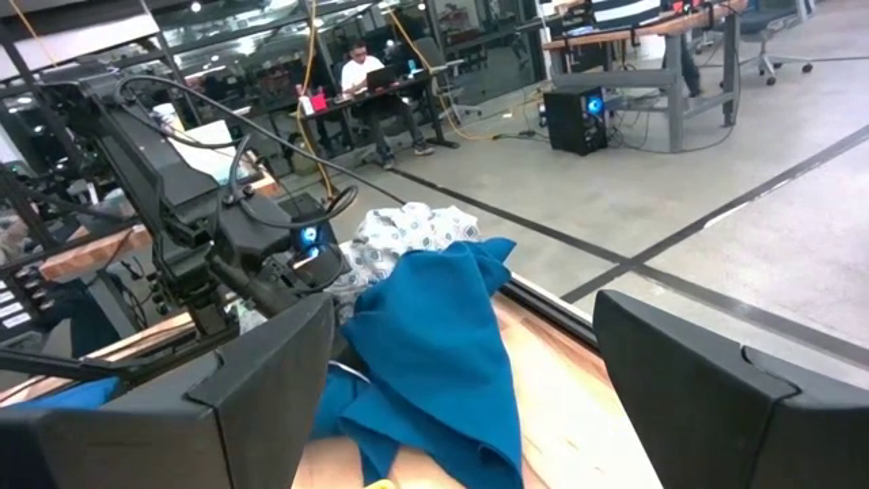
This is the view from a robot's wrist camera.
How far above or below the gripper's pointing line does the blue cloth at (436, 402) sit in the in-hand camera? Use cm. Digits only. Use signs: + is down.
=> 23.1
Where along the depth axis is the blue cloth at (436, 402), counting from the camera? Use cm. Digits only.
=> 42.0
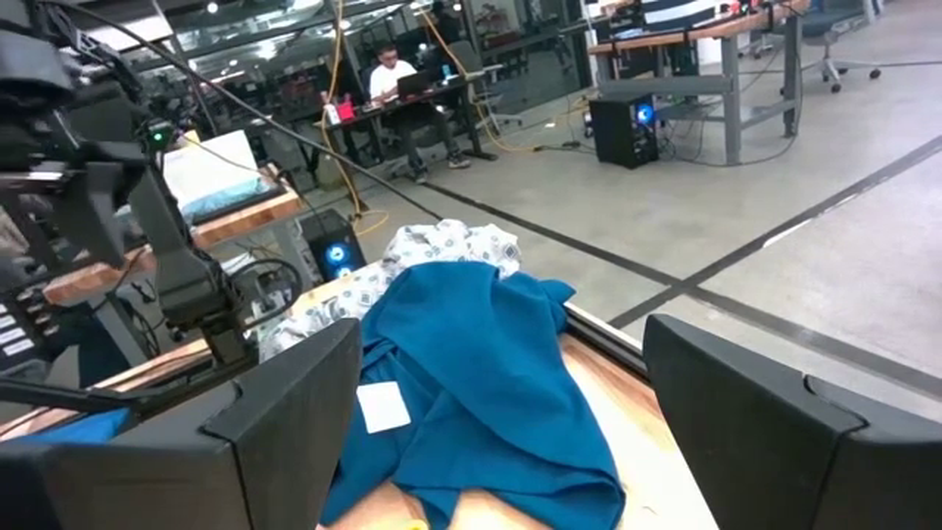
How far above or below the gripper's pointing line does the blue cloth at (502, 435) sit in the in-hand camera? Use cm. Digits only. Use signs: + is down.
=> 23.8
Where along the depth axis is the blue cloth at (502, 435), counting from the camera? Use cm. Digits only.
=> 43.1
